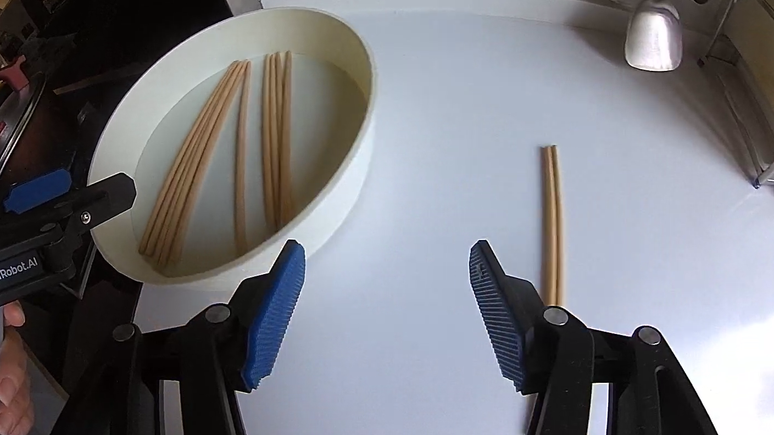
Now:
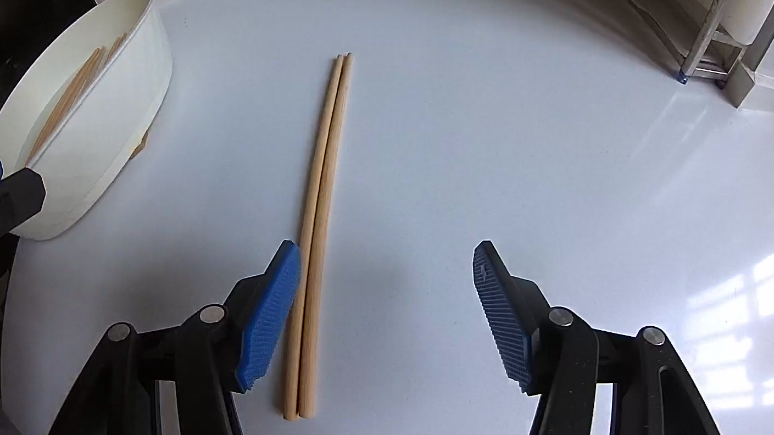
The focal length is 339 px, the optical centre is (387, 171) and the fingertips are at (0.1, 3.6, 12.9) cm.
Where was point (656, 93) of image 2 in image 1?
[733, 191]
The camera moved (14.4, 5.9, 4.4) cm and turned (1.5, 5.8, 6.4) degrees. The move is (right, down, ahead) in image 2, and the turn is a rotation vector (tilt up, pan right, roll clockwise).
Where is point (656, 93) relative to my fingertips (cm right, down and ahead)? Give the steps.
Same point in image 1: (733, 191)
Lens distortion: too large to triangulate
Depth: about 20.7 cm
Right of the camera: about 22.1 cm
Down from the camera: about -6.4 cm
Offset = (right, down, depth) - fingertips = (22.1, -6.4, 20.7) - (0.1, 3.6, 12.9) = (22.0, -10.0, 7.8) cm
If I closed now, would that point be between the fingertips? no
